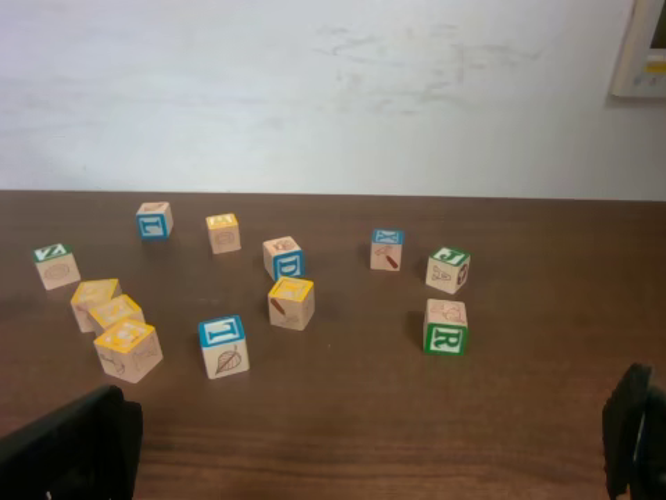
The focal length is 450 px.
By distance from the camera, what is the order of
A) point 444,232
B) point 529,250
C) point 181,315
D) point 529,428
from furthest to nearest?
point 444,232
point 529,250
point 181,315
point 529,428

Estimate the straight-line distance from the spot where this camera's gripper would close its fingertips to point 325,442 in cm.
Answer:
20.8

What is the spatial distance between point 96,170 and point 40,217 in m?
0.097

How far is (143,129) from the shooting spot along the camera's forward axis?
59.3 centimetres

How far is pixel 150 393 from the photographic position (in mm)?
320

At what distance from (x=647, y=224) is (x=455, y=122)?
0.277 meters

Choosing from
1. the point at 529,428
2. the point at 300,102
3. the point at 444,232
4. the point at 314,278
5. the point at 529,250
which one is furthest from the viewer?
the point at 300,102

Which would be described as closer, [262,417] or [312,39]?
[262,417]

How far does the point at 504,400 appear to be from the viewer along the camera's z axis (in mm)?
311

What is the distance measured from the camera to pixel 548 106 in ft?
1.845

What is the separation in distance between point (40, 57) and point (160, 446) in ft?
1.667

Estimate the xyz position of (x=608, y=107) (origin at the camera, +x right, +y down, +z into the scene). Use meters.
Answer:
(0.353, -0.182, 0.560)

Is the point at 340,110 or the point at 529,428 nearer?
the point at 529,428

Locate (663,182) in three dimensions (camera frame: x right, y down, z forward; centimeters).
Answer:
(46.4, -9.4, 60.9)

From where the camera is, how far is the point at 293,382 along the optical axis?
32.7 cm

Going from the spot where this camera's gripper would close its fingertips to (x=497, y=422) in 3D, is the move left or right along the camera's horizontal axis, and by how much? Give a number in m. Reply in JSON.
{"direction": "right", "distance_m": 0.106}

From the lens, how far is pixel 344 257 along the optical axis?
1.582ft

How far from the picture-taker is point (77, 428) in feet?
0.244

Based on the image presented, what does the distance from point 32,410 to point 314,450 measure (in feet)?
0.635

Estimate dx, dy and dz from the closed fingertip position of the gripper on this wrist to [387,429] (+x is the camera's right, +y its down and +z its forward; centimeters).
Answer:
(3.3, 8.2, 19.7)

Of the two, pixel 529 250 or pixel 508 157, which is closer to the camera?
pixel 529 250

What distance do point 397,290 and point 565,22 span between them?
38.1 cm

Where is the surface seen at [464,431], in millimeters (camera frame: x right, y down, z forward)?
(86, 118, 290)

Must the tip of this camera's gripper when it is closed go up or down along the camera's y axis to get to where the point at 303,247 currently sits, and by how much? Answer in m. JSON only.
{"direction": "up", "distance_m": 0.037}

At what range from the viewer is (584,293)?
42.3cm

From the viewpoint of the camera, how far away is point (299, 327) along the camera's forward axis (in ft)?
1.235

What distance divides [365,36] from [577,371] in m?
0.422
